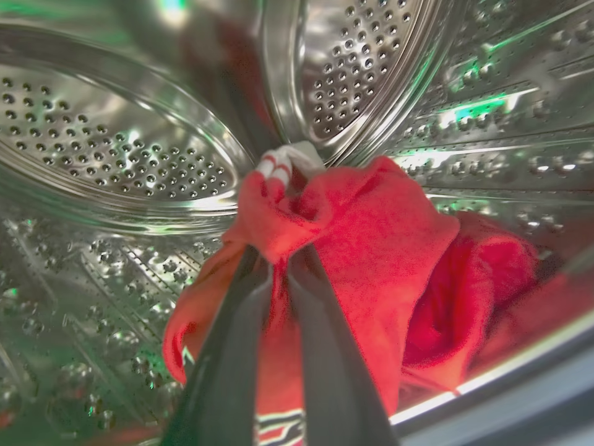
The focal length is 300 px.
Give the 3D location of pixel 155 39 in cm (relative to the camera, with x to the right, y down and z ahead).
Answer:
(-13.0, -16.9, 27.1)

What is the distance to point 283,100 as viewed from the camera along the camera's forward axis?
1.144 ft

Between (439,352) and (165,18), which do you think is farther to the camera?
(165,18)

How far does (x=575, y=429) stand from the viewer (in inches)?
5.46

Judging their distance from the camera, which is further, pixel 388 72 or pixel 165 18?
pixel 388 72

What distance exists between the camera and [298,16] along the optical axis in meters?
0.291

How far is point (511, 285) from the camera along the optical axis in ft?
0.625

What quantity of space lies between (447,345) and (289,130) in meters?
0.284

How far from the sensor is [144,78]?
293 millimetres

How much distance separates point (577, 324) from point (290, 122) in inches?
12.32

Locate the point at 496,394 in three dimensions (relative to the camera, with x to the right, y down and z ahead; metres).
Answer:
(0.106, 0.092, 0.165)

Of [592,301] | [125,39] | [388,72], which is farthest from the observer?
[388,72]

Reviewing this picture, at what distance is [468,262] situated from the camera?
0.191 metres

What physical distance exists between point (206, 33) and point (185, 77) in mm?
48

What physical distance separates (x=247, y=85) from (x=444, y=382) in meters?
0.314

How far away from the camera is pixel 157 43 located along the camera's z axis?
27.3 centimetres

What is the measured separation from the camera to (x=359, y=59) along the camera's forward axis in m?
0.340
